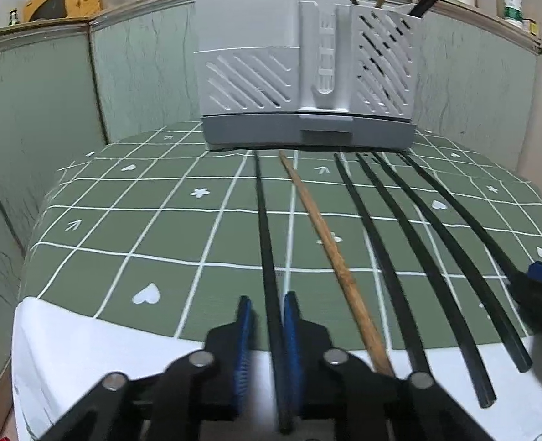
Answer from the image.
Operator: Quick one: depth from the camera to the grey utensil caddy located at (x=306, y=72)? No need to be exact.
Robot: 256 mm.
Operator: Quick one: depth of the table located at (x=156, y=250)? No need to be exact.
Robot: 162 mm.
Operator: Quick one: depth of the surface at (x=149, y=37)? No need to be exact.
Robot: 590 mm.
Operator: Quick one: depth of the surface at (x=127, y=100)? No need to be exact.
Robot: 702 mm.
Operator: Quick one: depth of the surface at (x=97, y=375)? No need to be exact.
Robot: 90 mm.
